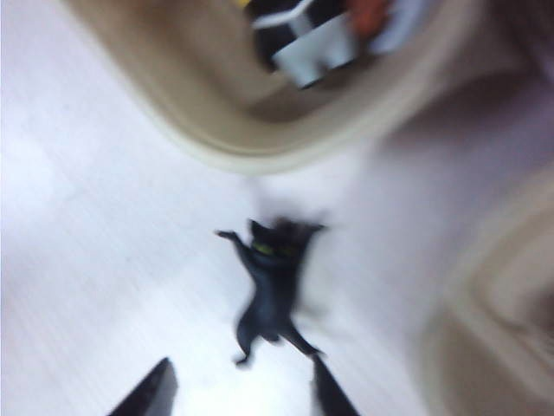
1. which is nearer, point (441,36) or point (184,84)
point (441,36)
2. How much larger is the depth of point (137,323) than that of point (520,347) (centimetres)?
2.8
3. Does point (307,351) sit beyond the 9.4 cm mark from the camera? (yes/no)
Yes.
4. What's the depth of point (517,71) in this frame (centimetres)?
14.4
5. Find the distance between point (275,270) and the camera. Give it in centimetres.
15.5
